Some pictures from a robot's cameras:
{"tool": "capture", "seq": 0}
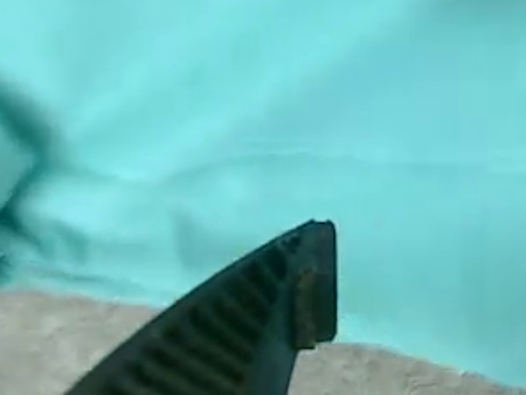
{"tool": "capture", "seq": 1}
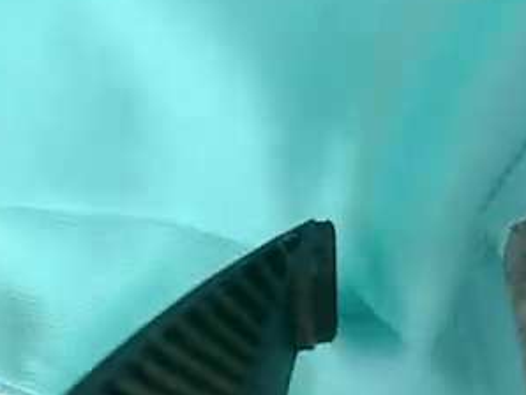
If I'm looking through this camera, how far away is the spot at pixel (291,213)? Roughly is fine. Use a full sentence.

The distance between the camera and the spot at pixel (291,213) comes out to 14 cm.

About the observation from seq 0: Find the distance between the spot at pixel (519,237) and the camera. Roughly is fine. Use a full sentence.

The scene depth at the spot at pixel (519,237) is 19 cm.

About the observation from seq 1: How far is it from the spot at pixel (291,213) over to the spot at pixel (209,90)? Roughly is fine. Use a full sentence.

A straight line from the spot at pixel (291,213) to the spot at pixel (209,90) would be 3 cm long.

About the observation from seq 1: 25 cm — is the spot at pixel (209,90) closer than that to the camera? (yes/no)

Yes

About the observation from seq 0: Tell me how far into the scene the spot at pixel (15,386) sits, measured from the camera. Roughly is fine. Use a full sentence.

Seen from the camera, the spot at pixel (15,386) lies at a depth of 25 cm.

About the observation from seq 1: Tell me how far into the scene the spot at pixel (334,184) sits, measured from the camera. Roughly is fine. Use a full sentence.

In camera coordinates, the spot at pixel (334,184) has a depth of 14 cm.

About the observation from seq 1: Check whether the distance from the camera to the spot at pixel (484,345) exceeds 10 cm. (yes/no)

Yes

